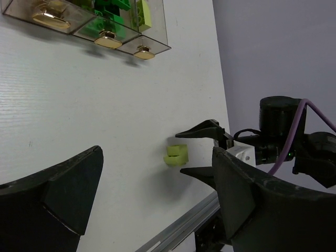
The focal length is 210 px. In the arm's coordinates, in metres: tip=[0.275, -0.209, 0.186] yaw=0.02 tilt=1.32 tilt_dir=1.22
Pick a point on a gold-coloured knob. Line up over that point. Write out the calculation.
Gold-coloured knob: at (109, 40)
Spot straight below the gripper: (44, 161)
Error right in the picture: about 0.040 m
Error up in the picture: about 0.171 m
Picture right, in the arm's axes = (cos(yaw), sin(yaw)) = (cos(0.02), sin(0.02)) = (1.000, 0.020)
Picture up, in the arm's axes = (-sin(yaw), cos(yaw)) = (-0.020, 1.000)
Move = error right * picture right + error up * picture up = 0.040 * (1.000, 0.020) + 0.171 * (-0.020, 1.000) = (0.037, 0.172) m
New position = tip + move = (0.275, -0.209) + (0.037, 0.172) = (0.312, -0.037) m
Distance to move = sqrt(0.037^2 + 0.172^2) = 0.176 m
Lined up to begin with (within 0.02 m)? 0.176 >= 0.02, so no
